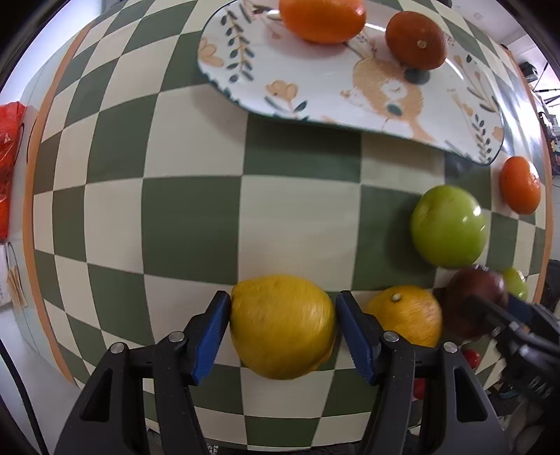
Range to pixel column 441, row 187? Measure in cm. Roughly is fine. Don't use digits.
Eleven centimetres
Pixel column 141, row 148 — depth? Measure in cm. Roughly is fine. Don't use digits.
Thirteen centimetres
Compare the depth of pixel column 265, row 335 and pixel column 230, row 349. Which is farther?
Pixel column 230, row 349
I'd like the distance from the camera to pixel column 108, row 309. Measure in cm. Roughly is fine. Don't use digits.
Fifteen centimetres
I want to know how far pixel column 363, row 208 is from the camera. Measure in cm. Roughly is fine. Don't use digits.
Fourteen centimetres
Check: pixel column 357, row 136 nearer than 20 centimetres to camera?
Yes
